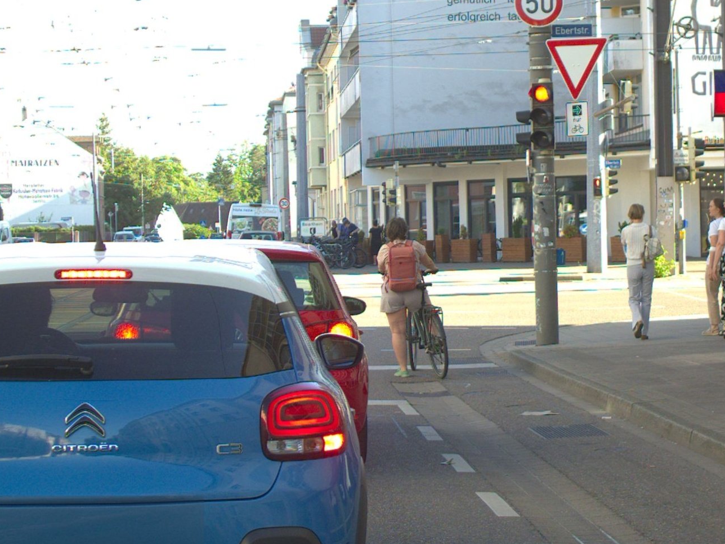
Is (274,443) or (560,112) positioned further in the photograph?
(560,112)

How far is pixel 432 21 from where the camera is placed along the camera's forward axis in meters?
73.8

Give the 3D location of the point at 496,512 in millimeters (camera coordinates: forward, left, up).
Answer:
(10573, -736, -1310)

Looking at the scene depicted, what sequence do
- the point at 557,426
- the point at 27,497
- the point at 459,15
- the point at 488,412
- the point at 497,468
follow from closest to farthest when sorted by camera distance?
the point at 27,497
the point at 497,468
the point at 557,426
the point at 488,412
the point at 459,15

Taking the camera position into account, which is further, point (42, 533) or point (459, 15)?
point (459, 15)

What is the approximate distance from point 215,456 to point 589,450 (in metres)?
8.00

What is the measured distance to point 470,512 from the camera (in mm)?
10625

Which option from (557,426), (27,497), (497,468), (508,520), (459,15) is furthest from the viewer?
(459,15)

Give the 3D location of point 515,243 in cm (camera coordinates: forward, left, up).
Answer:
(7049, -560, 102)

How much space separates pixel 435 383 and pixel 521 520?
9.49m

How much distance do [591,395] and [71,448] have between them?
12.2 metres

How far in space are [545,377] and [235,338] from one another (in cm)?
1441

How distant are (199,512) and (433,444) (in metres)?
8.68

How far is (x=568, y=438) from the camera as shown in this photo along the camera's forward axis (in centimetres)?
1433

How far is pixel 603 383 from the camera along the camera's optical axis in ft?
56.8

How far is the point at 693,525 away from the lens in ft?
32.8

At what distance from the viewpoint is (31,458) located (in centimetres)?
560

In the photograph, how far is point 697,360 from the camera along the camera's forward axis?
63.0 feet

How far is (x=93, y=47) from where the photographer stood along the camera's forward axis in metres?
40.7

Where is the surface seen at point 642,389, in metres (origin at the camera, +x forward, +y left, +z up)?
(16.45, -2.39, -1.00)

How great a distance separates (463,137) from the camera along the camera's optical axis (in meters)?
74.0

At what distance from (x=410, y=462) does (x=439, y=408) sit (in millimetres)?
4377

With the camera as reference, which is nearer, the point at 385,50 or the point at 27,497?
the point at 27,497
